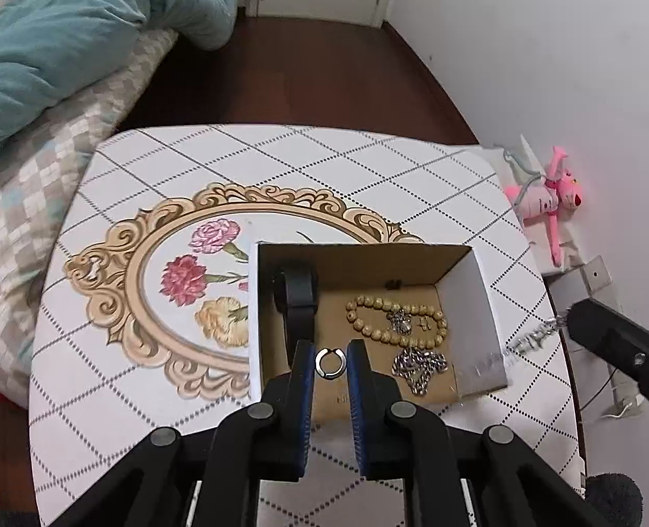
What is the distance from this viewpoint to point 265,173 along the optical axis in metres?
0.34

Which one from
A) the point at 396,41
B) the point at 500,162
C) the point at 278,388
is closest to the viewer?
the point at 278,388

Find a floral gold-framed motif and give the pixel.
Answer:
(159,276)

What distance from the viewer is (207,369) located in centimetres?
23.1

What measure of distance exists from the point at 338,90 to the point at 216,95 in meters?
0.52

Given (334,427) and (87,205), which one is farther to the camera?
(87,205)

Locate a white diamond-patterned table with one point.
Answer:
(169, 380)

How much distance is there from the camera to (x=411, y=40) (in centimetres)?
148.5

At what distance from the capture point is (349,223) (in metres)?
0.32

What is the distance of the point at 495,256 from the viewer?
34.0cm

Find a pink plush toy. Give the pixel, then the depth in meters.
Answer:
[551,196], 0.678 meters

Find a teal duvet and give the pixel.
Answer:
(40,43)

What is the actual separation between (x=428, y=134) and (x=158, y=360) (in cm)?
128.1

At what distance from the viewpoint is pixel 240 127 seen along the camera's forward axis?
36.7 cm

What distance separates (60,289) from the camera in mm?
230

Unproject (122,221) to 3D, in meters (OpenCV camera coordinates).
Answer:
(-0.208, -0.044, 0.277)

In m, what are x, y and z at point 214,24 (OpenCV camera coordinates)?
(-0.326, -0.706, 0.702)

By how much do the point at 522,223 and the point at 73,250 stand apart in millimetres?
930

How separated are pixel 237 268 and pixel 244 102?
1.05 m

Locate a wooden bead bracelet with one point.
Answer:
(395, 321)

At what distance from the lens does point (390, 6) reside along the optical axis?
1618 mm

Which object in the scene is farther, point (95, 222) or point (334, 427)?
point (95, 222)

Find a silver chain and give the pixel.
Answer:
(418, 364)
